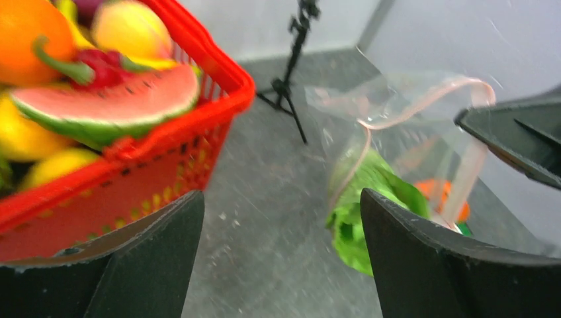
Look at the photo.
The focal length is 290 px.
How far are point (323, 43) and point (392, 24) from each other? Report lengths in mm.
Approximately 204 millimeters
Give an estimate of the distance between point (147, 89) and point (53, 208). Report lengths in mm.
Approximately 122 millimeters
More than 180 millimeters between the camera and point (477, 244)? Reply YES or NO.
NO
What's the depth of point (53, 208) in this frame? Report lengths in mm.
Approximately 223 millimeters
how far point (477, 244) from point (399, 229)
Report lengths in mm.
Approximately 23 millimeters
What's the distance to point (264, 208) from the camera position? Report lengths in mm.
Approximately 491 millimeters
